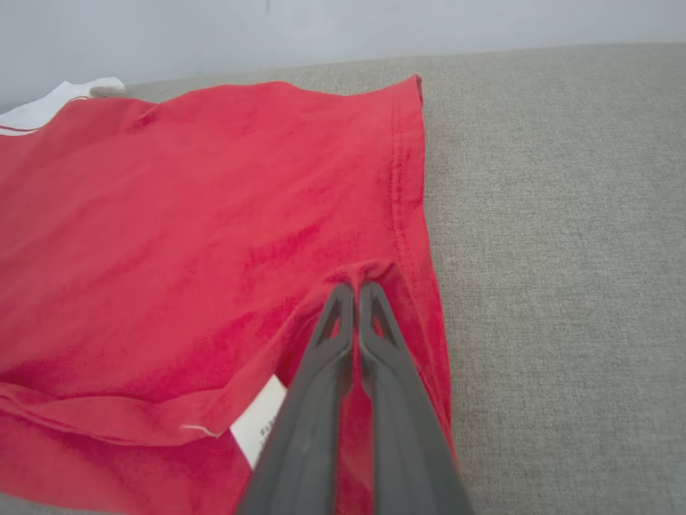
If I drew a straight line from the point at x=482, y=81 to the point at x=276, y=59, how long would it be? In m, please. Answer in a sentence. The Euclidean distance from the point at x=482, y=81 to the point at x=276, y=59 measures 0.304 metres.
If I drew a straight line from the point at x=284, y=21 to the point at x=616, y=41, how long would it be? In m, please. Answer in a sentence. The Euclidean distance from the point at x=284, y=21 to the point at x=616, y=41 measures 0.387 metres.
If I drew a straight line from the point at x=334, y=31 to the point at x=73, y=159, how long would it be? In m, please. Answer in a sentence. The Euclidean distance from the point at x=334, y=31 to the point at x=73, y=159 measures 0.314 metres.
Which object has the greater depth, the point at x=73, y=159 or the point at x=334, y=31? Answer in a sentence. In this photo, of the point at x=73, y=159 and the point at x=334, y=31, the more distant one is the point at x=334, y=31.
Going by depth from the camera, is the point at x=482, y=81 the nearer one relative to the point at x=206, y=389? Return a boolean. false
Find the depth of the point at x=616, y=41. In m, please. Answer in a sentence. The distance between the lens and the point at x=616, y=41 is 0.385 metres.
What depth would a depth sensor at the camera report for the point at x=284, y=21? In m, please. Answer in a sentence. The depth of the point at x=284, y=21 is 0.427 metres.
